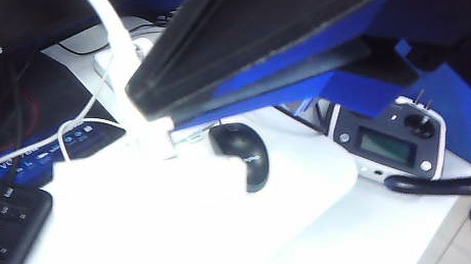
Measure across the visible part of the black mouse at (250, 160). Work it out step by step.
Real size ≈ 9.3 cm
Endpoints: (221, 124), (267, 180)
Size in the image = √((267 − 221)² + (180 − 124)²) = 72 px
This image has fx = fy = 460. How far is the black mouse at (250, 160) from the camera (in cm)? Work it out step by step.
Distance = focal length × real size / size in the image = 460 × 9.3 / 72 = 59.4 cm
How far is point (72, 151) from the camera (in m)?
0.547
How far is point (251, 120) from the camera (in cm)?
64.5
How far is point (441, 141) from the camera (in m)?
0.664
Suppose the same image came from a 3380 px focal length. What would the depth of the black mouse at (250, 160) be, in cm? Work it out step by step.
Distance = focal length × real size / size in the image = 3380 × 9.3 / 72 = 436.6 cm
